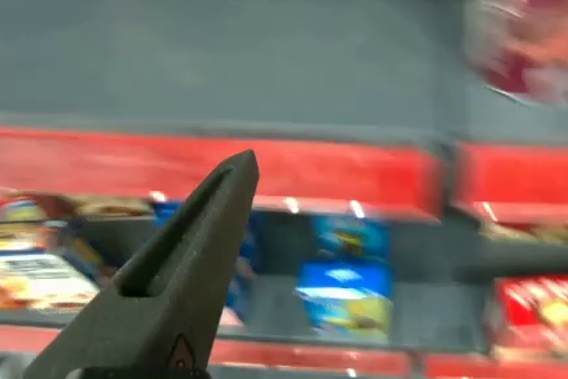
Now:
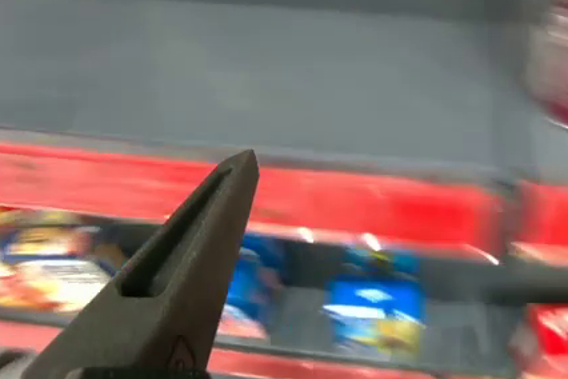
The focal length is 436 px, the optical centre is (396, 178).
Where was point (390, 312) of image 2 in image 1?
[359, 292]
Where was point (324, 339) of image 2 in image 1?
[298, 323]
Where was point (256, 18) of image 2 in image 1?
[210, 2]
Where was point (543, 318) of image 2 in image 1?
[509, 290]
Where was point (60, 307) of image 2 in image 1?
[28, 305]
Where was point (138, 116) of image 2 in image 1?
[93, 96]
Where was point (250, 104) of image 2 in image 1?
[203, 82]
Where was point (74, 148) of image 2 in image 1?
[29, 128]
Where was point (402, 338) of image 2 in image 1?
[372, 317]
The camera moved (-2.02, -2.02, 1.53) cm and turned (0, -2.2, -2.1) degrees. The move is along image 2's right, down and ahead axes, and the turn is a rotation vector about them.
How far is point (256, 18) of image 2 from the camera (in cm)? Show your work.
Same point in image 1: (210, 2)
Lens distortion: small
With the camera's turn undone = (210, 2) rotated by (0, 2.2, 2.1) degrees = (236, -2)
Shift in x = 236 - 256 = -20 px
Pixels from centre = 236 - 396 = -160 px
Depth = (focal length × move right - pixels from centre × move ahead) / shift = (436 × (-2.02) - (-160) × 1.53) / (-20) = (-880.72 - (-244.8)) / (-20) = -635.92 / (-20) = 31.8 cm
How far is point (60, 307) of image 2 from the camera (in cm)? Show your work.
Same point in image 1: (28, 305)
Lens distortion: small
With the camera's turn undone = (28, 305) rotated by (0, 2.2, 2.1) degrees = (52, 288)
Shift in y = 288 - 307 = -19 px
Pixels from centre = 288 - 178 = 110 px
Depth = (focal length × move down - pixels from centre × move ahead) / shift = (436 × (-2.02) - 110 × 1.53) / (-19) = (-880.72 - 168.3) / (-19) = -1049.02 / (-19) = 55.2 cm
